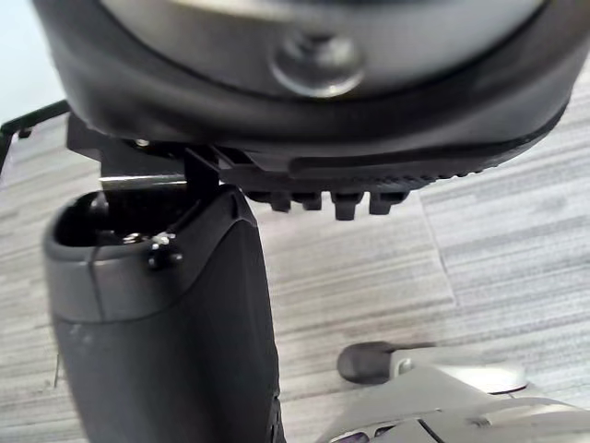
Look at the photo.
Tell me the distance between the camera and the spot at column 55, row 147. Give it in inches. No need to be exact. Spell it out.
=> thirty-one inches
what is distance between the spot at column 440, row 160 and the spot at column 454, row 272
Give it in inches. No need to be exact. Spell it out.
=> twenty inches
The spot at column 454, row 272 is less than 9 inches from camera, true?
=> no
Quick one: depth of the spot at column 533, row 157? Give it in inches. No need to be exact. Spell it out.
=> twenty inches
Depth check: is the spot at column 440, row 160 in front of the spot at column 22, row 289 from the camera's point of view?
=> yes
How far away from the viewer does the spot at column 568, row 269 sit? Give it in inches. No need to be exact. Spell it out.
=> eighteen inches
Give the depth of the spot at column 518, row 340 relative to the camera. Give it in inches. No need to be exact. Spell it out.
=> eighteen inches
